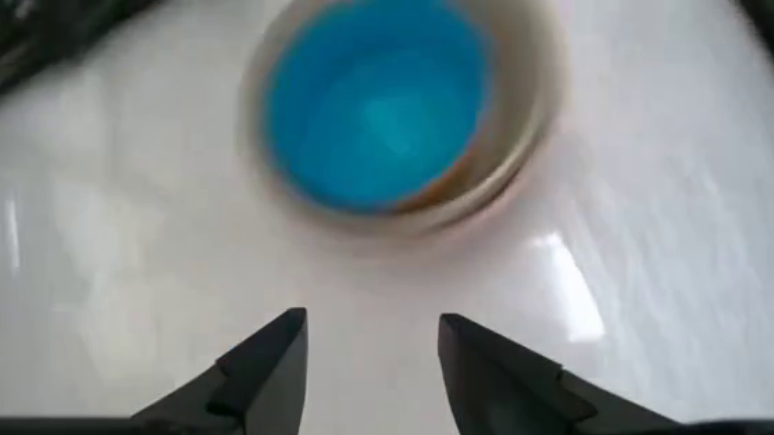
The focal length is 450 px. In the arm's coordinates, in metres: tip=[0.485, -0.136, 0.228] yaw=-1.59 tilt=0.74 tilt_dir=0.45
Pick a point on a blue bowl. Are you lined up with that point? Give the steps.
Blue bowl: pixel (380, 96)
Spot straight below the gripper: (466, 365)
Gap right in the image ≈ -0.035 m
Gap up in the image ≈ 0.168 m
Image right, in the arm's axes = (cos(yaw), sin(yaw)) = (cos(-1.59), sin(-1.59)) = (-0.019, -1.000)
Image up, in the arm's axes = (-sin(yaw), cos(yaw)) = (1.000, -0.019)
Move = gap right · image right + gap up · image up = -0.035 · (-0.019, -1.000) + 0.168 · (1.000, -0.019) = (0.169, 0.032) m
Goal = tip + move = (0.485, -0.136) + (0.169, 0.032) = (0.654, -0.104) m
Distance to move = √(0.169² + 0.032²) = 0.172 m
Lined up (within 0.02 m)? 0.172 ≥ 0.02, so no
